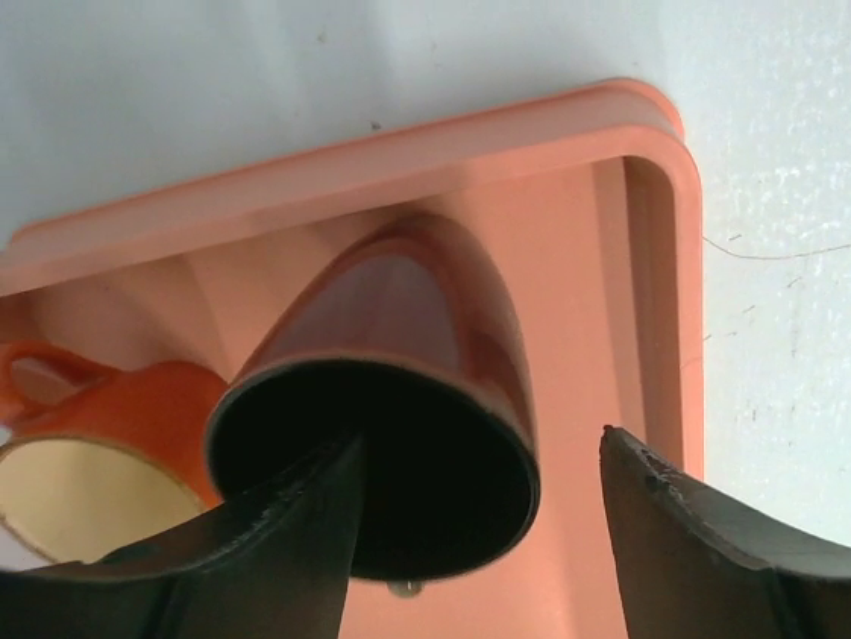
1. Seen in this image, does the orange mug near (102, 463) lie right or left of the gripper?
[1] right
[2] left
[2]
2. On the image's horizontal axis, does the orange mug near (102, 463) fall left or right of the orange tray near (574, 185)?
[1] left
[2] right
[1]
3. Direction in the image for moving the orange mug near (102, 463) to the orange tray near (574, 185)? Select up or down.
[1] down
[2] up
[2]
